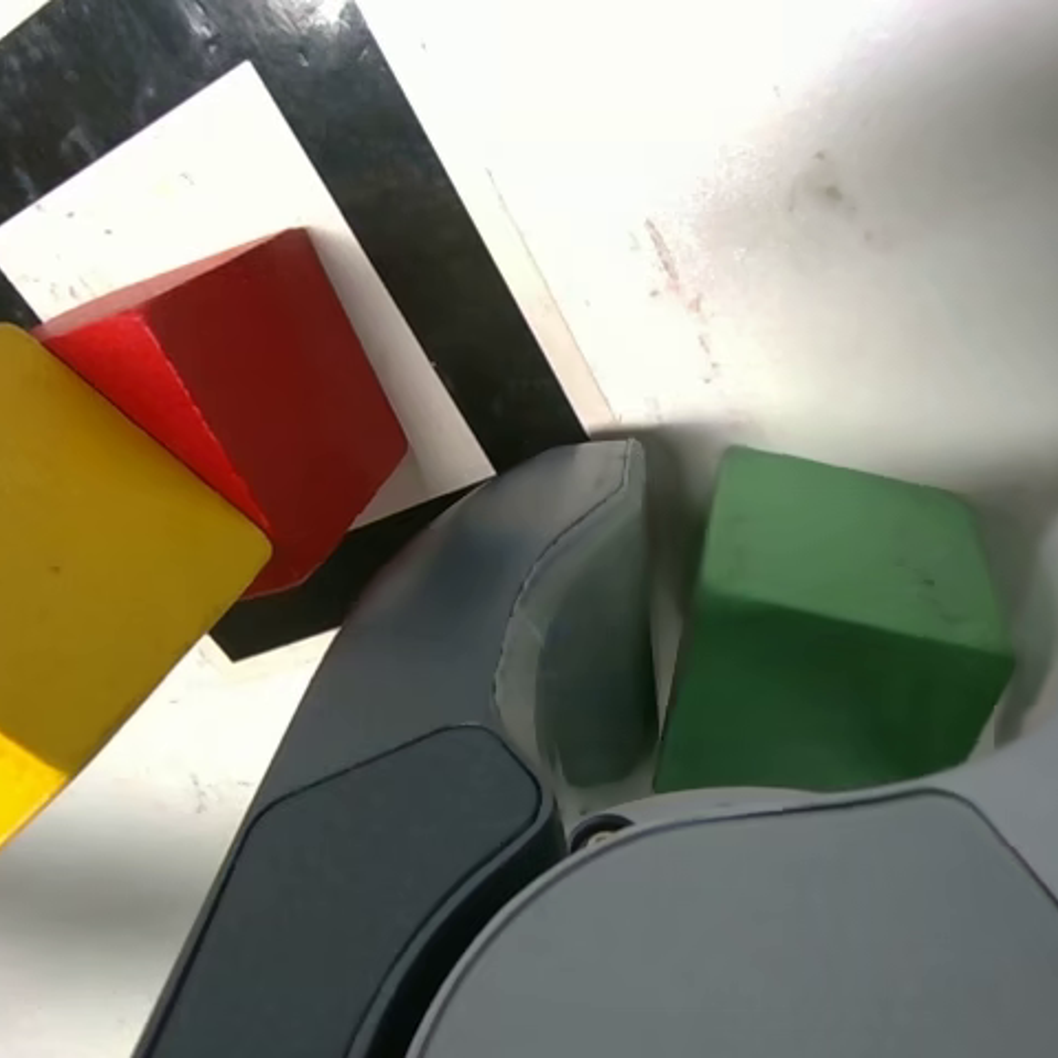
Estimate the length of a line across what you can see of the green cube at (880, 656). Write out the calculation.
Physical span: about 3.9 cm
Edges: (691, 617), (1007, 682)
Apparent span = sqrt((1007 - 691)^2 + (682 - 617)^2) = 323 px
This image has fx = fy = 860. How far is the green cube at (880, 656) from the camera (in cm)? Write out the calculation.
Distance = focal length * physical span / apparent span = 860 * 3.9 / 323 = 10.4 cm
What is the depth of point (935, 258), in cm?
11.9
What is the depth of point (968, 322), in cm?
12.2
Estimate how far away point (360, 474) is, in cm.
13.2
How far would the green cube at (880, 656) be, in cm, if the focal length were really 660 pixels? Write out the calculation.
Distance = focal length * physical span / apparent span = 660 * 3.9 / 323 = 8.0 cm
